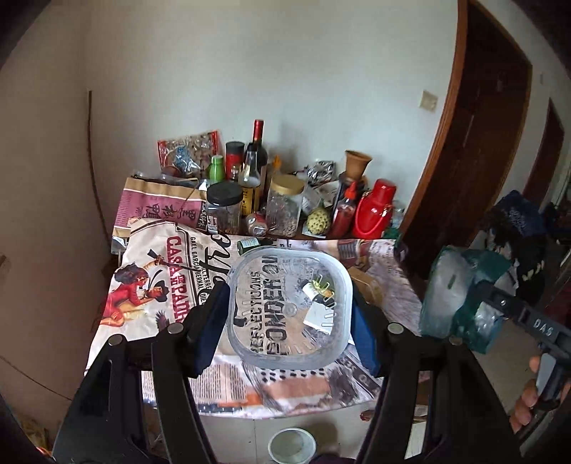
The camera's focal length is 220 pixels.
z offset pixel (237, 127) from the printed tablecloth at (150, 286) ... 11.9 inches.
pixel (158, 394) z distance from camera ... 1.6 inches.
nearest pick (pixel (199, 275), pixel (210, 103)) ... Pixel (199, 275).
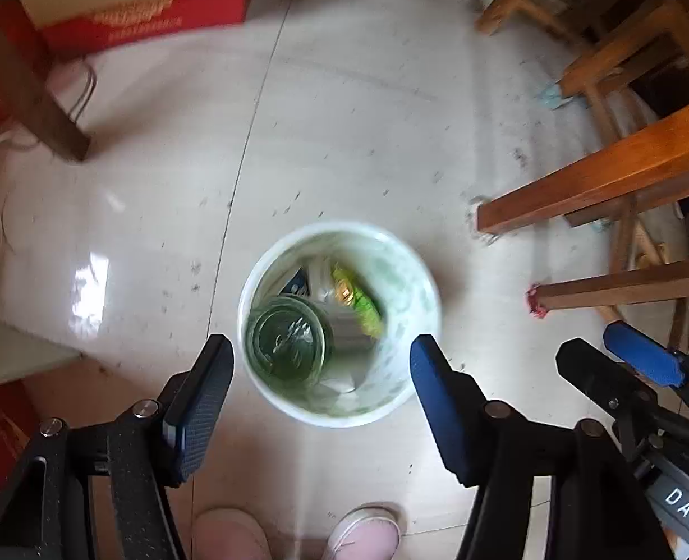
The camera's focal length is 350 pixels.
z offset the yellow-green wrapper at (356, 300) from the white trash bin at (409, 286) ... 2.8 inches.
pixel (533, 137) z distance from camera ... 24.5 inches.
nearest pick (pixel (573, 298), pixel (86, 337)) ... Pixel (86, 337).
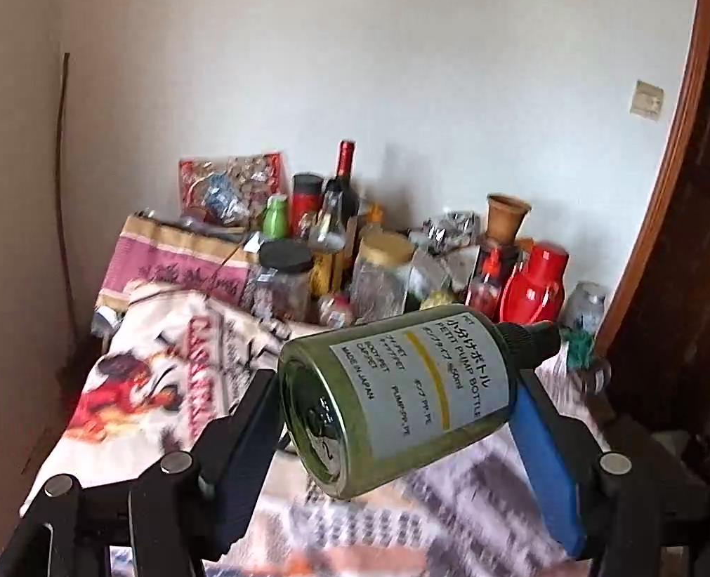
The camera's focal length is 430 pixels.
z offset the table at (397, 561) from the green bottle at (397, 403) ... 11.9 inches.
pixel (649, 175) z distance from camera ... 34.7 inches.
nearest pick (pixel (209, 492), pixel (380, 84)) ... Pixel (209, 492).
